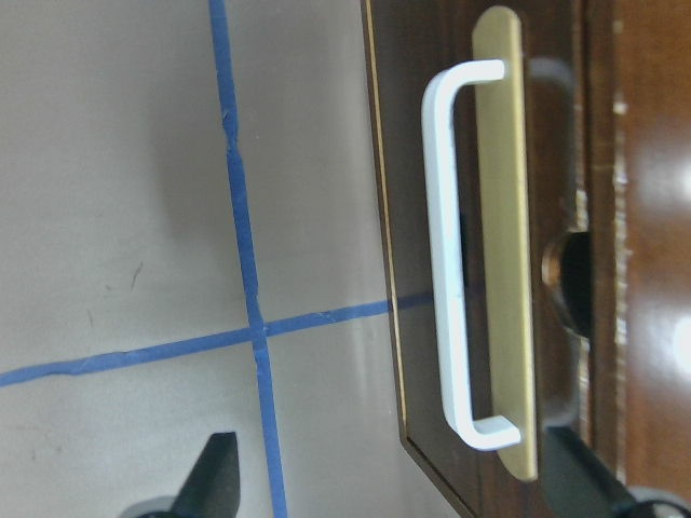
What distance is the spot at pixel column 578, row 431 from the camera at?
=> Around 19.6 cm.
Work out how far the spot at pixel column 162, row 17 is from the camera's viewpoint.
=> Around 30.1 cm.
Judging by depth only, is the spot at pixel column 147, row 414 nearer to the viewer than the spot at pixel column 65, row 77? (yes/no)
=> No.
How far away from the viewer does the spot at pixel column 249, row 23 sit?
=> Around 31.8 cm.
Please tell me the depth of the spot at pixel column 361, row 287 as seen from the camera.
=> Around 37.1 cm.
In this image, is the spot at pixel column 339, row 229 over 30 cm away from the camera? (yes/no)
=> Yes.
